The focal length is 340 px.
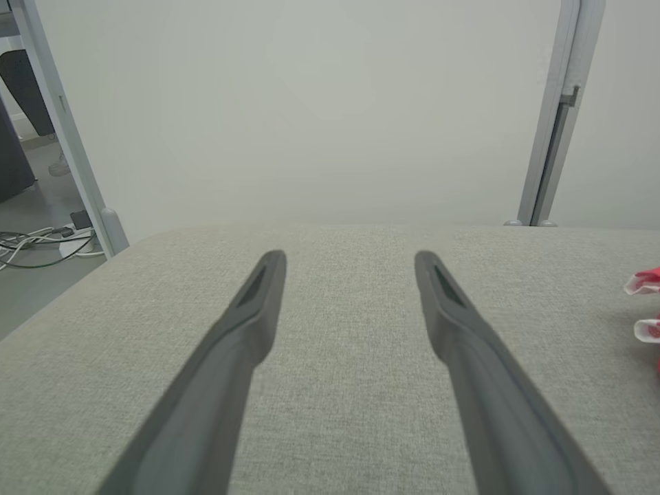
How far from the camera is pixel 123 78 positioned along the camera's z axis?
28.33 inches

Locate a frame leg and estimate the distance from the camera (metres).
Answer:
[65, 130], 0.825 metres

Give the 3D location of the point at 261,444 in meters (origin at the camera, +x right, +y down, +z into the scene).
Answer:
(-0.039, 0.113, 0.198)

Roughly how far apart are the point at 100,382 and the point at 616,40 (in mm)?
822

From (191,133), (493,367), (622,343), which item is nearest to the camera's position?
(493,367)

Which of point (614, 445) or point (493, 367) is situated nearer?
point (493, 367)

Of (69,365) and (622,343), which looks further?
(69,365)

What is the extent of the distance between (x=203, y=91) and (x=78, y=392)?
0.623 meters

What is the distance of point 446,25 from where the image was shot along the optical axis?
0.545 m

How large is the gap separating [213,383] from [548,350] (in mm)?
245

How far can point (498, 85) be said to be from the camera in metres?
0.575

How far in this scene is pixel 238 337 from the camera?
73 millimetres

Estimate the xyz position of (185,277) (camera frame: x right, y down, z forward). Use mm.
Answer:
(-149, 31, 364)

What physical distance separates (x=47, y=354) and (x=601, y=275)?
48.8 cm

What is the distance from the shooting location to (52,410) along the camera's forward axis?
234mm

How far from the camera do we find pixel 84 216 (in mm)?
1347

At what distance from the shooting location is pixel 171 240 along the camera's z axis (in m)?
0.465

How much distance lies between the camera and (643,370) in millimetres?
203
